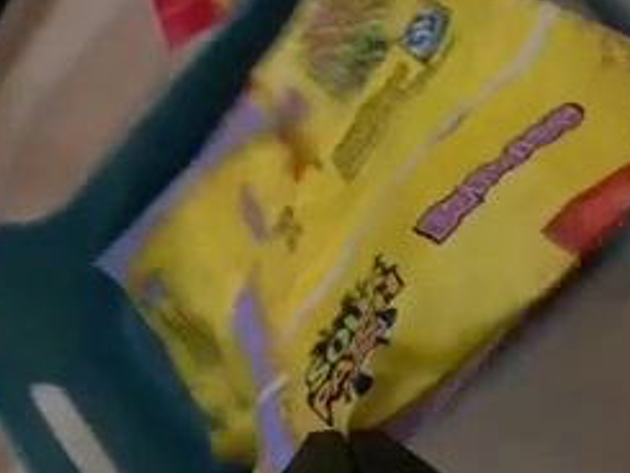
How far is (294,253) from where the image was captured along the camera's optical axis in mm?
174

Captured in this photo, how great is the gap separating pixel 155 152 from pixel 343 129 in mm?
58

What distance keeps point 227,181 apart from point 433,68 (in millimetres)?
62

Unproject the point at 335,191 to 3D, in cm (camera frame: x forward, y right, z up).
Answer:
(17.1, 0.4, 0.9)

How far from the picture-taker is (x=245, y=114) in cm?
20.0

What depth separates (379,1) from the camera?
172mm

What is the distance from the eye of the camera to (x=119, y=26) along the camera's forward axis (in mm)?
260

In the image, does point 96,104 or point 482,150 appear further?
point 96,104

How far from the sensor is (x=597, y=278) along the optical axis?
0.20 metres

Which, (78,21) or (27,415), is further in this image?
(78,21)

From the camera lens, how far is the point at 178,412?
217mm

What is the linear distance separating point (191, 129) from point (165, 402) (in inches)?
2.82

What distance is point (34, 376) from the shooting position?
0.675 feet

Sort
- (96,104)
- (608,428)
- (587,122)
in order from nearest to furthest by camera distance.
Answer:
(587,122), (608,428), (96,104)

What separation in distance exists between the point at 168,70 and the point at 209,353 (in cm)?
9.2

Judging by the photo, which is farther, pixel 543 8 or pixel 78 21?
pixel 78 21

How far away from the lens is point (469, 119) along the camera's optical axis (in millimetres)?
155

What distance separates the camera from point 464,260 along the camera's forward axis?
14.2cm

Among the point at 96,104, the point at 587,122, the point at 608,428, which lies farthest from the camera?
the point at 96,104

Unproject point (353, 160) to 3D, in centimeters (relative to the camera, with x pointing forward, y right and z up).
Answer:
(17.0, 0.7, 1.5)

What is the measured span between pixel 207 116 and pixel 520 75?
85 millimetres

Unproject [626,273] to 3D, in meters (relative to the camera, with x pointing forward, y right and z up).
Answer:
(0.200, 0.072, -0.009)

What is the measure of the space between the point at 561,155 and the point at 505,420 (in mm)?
87
